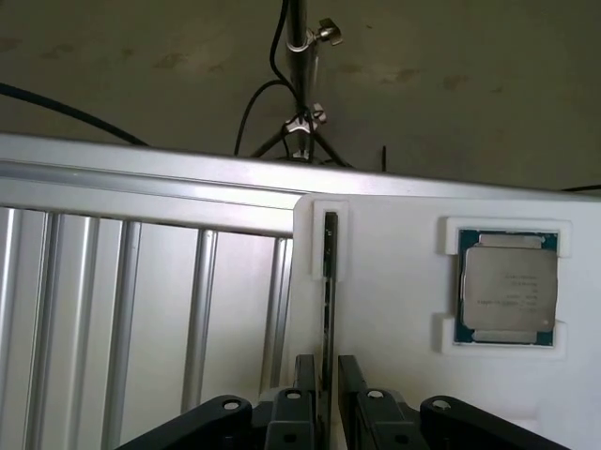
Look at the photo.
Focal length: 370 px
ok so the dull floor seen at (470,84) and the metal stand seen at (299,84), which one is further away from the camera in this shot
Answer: The dull floor
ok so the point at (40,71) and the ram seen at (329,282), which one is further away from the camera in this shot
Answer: The point at (40,71)
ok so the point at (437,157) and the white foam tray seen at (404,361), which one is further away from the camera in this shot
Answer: The point at (437,157)
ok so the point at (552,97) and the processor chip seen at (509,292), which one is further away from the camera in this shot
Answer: The point at (552,97)
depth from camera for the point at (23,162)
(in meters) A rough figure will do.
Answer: Around 0.19 m
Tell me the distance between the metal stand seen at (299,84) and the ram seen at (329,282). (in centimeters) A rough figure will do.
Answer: Around 36 cm
